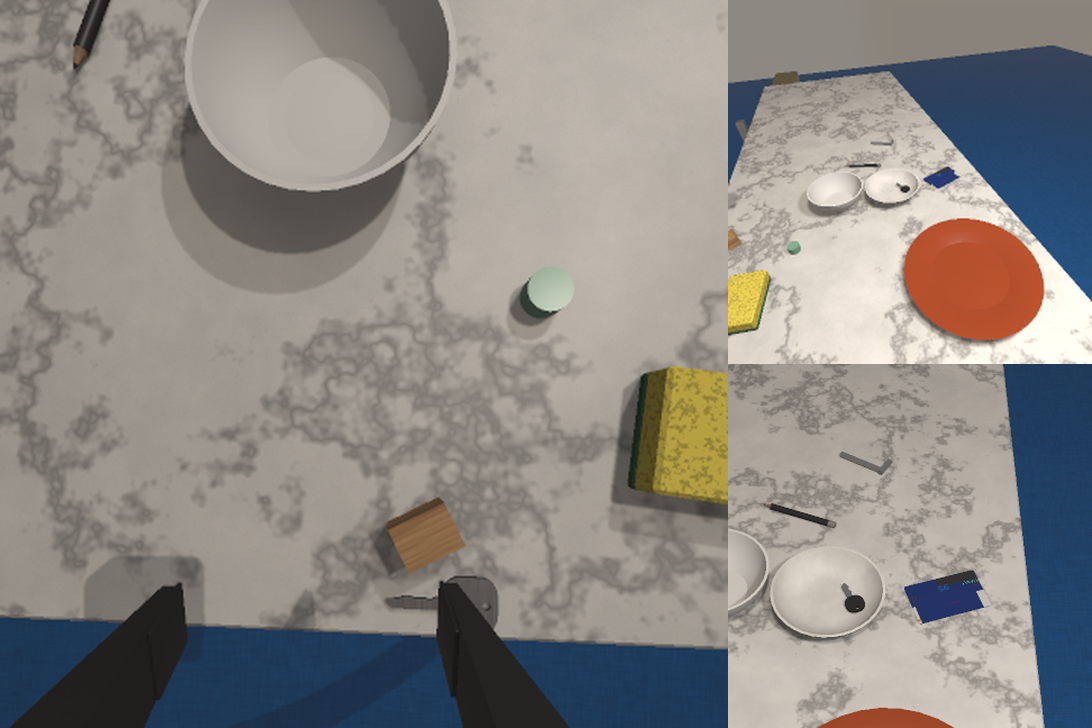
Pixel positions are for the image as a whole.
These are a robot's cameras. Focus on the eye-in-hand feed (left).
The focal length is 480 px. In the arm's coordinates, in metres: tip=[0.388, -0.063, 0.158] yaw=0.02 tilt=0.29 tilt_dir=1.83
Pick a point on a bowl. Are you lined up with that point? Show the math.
Bowl: pixel (320, 86)
Going straight down, the gripper lands at: (349, 523)
Error right in the picture ≈ -0.014 m
Error up in the picture ≈ 0.223 m
Picture right, in the arm's axes = (cos(yaw), sin(yaw)) = (cos(0.02), sin(0.02)) = (1.000, 0.020)
Picture up, in the arm's axes = (-sin(yaw), cos(yaw)) = (-0.020, 1.000)
Move = error right · picture right + error up · picture up = -0.014 · (1.000, 0.020) + 0.223 · (-0.020, 1.000) = (-0.018, 0.223) m
Target = tip + move = (0.388, -0.063) + (-0.018, 0.223) = (0.370, 0.160) m
Length of the move = √((-0.018)² + 0.223²) = 0.224 m
Lined up (within 0.02 m)? 0.224 ≥ 0.02, so no
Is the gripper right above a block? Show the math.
Block: pixel (424, 534)
Going straight down, the gripper lands at: (349, 523)
Error right in the picture ≈ 0.035 m
Error up in the picture ≈ -0.002 m
Picture right, in the arm's axes = (cos(yaw), sin(yaw)) = (cos(0.02), sin(0.02)) = (1.000, 0.020)
Picture up, in the arm's axes = (-sin(yaw), cos(yaw)) = (-0.020, 1.000)
Move = error right · picture right + error up · picture up = 0.035 · (1.000, 0.020) + (-0.002) · (-0.020, 1.000) = (0.035, -0.001) m
Target = tip + move = (0.388, -0.063) + (0.035, -0.001) = (0.423, -0.064) m
Length of the move = √(0.035² + (-0.001)²) = 0.035 m
Lined up (within 0.02 m)? 0.035 ≥ 0.02, so no
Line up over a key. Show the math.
Key: pixel (471, 583)
Going straight down, the gripper lands at: (349, 523)
Error right in the picture ≈ 0.058 m
Error up in the picture ≈ -0.029 m
Picture right, in the arm's axes = (cos(yaw), sin(yaw)) = (cos(0.02), sin(0.02)) = (1.000, 0.020)
Picture up, in the arm's axes = (-sin(yaw), cos(yaw)) = (-0.020, 1.000)
Move = error right · picture right + error up · picture up = 0.058 · (1.000, 0.020) + (-0.029) · (-0.020, 1.000) = (0.059, -0.028) m
Target = tip + move = (0.388, -0.063) + (0.059, -0.028) = (0.447, -0.091) m
Length of the move = √(0.059² + (-0.028)²) = 0.065 m
Lined up before the move (within 0.02 m)? 0.065 ≥ 0.02, so no
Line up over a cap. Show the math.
Cap: pixel (547, 293)
Going straight down, the gripper lands at: (349, 523)
Error right in the picture ≈ 0.094 m
Error up in the picture ≈ 0.110 m
Picture right, in the arm's axes = (cos(yaw), sin(yaw)) = (cos(0.02), sin(0.02)) = (1.000, 0.020)
Picture up, in the arm's axes = (-sin(yaw), cos(yaw)) = (-0.020, 1.000)
Move = error right · picture right + error up · picture up = 0.094 · (1.000, 0.020) + 0.110 · (-0.020, 1.000) = (0.092, 0.112) m
Target = tip + move = (0.388, -0.063) + (0.092, 0.112) = (0.480, 0.049) m
Length of the move = √(0.092² + 0.112²) = 0.145 m
Lined up before the move (within 0.02 m)? 0.145 ≥ 0.02, so no
